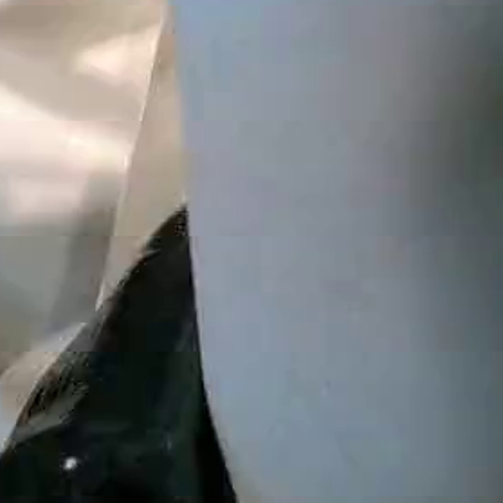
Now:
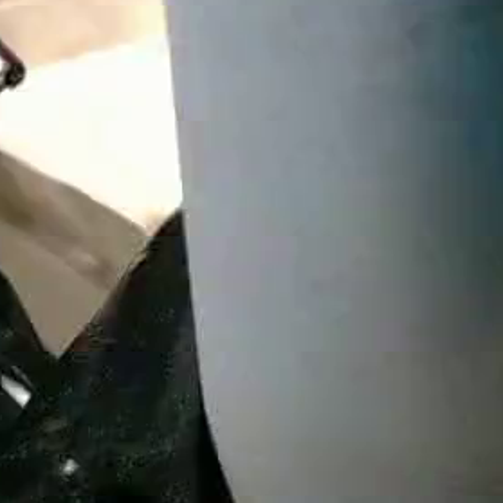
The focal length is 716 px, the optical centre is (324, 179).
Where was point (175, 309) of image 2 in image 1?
on the gripper
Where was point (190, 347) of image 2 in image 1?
on the gripper
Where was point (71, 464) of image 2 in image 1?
on the gripper
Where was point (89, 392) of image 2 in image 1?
on the gripper
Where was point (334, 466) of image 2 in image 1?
out of view
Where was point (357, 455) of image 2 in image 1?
out of view
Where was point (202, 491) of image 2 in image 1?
on the gripper
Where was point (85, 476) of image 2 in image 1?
on the gripper
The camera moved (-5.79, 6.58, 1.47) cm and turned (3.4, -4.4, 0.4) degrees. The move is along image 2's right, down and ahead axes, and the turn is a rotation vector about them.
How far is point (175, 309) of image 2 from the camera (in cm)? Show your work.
Match in image 1: it moves with the camera, so can't triangulate
Depth by eye: about 7.8 cm
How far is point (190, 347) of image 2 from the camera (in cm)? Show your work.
Match in image 1: it moves with the camera, so can't triangulate
Depth by eye: about 7.4 cm
